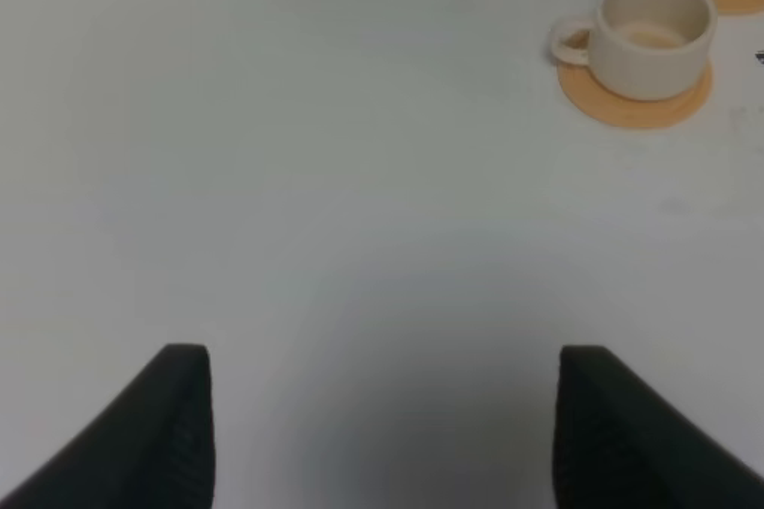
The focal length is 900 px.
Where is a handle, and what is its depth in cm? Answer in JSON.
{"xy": [576, 57], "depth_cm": 41.3}
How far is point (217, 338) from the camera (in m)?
0.36
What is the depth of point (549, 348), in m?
0.35
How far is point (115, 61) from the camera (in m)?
0.45
